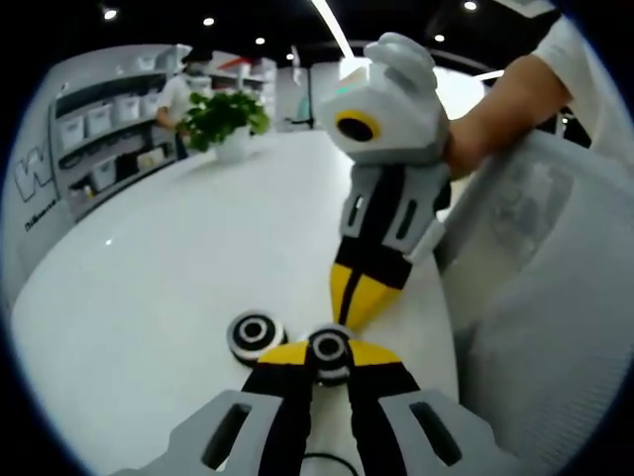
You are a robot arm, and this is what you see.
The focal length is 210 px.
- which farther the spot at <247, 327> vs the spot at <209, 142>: the spot at <209, 142>
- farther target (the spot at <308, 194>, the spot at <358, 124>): the spot at <308, 194>
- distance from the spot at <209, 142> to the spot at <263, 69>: 385.1 centimetres
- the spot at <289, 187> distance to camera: 40.9 centimetres
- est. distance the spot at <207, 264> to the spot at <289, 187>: 24.4 centimetres
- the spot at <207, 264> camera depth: 21.7 centimetres
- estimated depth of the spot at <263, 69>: 292.4 centimetres
